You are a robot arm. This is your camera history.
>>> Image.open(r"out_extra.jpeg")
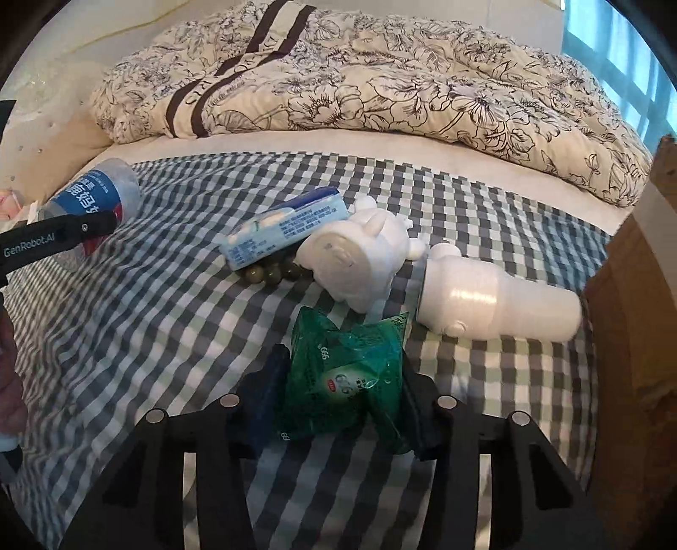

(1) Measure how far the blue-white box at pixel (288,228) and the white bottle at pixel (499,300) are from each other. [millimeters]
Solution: Best guess: 115 mm.
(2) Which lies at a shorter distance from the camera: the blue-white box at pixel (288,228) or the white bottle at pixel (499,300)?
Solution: The white bottle sits closer.
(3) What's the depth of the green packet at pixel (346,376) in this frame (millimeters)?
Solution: Somewhere near 89 mm.
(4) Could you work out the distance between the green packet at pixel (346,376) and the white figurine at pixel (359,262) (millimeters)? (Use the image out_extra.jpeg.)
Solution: The distance is about 54 mm.
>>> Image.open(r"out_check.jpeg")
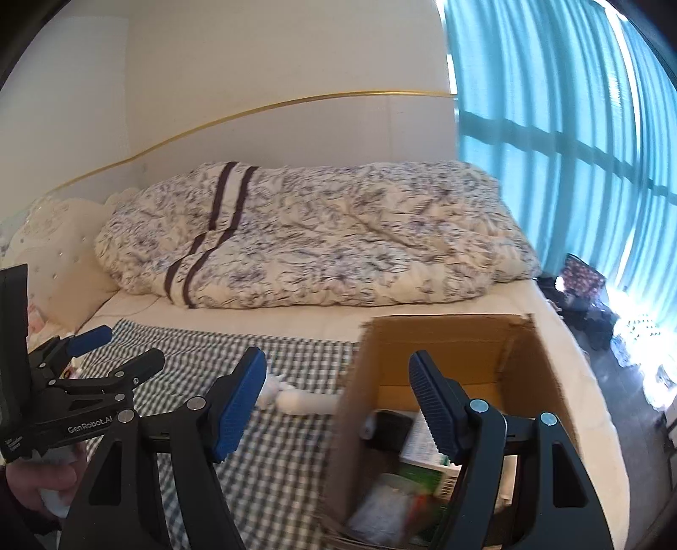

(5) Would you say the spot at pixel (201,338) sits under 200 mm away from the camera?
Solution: no
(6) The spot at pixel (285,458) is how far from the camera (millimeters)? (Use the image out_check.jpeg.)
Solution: Maybe 311 mm.
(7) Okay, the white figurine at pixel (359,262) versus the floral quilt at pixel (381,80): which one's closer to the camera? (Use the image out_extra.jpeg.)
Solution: Pretty sure it's the white figurine.
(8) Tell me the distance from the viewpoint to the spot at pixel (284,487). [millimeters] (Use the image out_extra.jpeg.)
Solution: I'd estimate 89 mm.
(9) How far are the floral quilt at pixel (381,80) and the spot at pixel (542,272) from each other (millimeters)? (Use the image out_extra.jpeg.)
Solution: That's roughly 310 mm.
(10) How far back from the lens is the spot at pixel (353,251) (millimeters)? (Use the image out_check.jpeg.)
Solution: Estimated at 658 mm.
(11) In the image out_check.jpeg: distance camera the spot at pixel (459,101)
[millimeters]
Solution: Depth: 971 mm.
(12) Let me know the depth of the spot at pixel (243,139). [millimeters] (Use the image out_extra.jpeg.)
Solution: The camera is 328 mm from the spot at pixel (243,139).
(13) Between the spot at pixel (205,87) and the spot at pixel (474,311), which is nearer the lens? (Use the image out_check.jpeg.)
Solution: The spot at pixel (474,311) is the nearer one.
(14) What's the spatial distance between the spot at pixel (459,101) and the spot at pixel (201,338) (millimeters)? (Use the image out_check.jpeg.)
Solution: ~1458 mm
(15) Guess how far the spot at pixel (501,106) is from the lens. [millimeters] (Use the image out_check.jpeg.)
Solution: The camera is 916 mm from the spot at pixel (501,106).
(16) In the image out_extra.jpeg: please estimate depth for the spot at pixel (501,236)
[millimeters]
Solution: Estimated at 173 mm.
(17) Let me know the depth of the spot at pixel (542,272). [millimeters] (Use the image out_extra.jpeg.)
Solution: Roughly 151 mm.
